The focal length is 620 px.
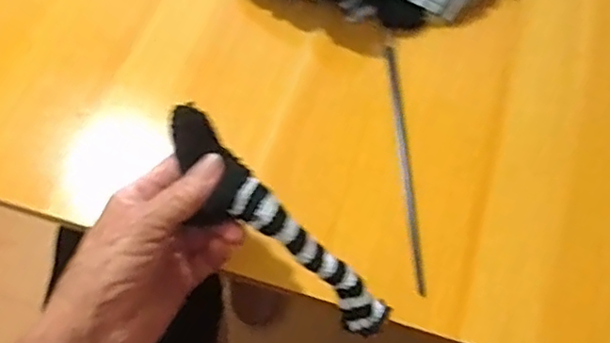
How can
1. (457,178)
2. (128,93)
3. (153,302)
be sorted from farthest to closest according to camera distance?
(128,93)
(457,178)
(153,302)

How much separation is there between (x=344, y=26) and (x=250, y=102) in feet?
0.345

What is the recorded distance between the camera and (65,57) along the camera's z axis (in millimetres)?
499

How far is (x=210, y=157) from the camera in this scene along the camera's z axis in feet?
1.173

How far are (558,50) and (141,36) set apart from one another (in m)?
0.336

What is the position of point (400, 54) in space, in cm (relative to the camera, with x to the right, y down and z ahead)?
(7.5, -9.2, 49.2)

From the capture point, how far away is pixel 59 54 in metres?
0.499

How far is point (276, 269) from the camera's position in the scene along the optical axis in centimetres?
40.1

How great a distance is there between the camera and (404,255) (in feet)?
1.350

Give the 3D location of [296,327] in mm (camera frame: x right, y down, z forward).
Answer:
(-13, 220, 881)

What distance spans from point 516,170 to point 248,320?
0.542 metres

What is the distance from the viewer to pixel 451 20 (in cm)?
51.2

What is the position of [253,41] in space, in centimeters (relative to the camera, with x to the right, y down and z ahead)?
(-4.2, -10.5, 50.6)

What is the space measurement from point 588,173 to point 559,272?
8.1 centimetres

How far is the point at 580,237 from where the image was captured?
0.416 m

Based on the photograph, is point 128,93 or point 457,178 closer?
point 457,178

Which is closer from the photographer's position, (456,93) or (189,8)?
(456,93)

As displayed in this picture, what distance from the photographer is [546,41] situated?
0.502 m

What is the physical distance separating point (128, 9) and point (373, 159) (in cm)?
24.7

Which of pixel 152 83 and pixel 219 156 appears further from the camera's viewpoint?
pixel 152 83

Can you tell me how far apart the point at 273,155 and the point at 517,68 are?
0.671ft

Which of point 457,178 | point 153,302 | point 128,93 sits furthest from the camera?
point 128,93

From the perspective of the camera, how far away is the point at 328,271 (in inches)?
13.92
